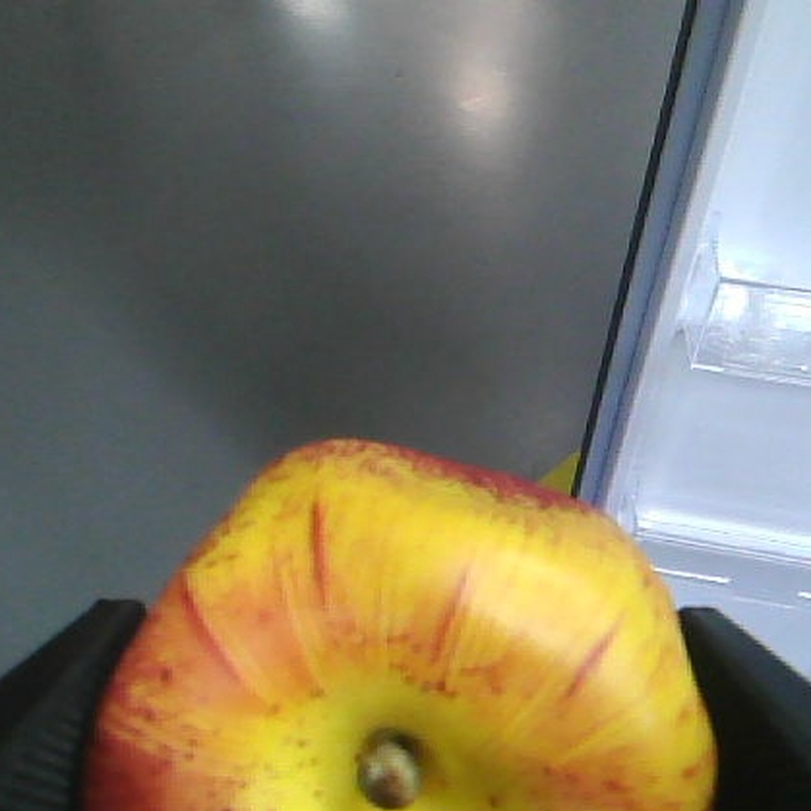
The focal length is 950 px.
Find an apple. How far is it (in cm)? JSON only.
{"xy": [407, 705], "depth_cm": 9.6}
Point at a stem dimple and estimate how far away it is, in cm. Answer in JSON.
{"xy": [390, 765], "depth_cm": 9.6}
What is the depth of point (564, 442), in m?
1.568
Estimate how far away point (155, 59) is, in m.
2.455
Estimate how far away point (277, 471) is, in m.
0.113
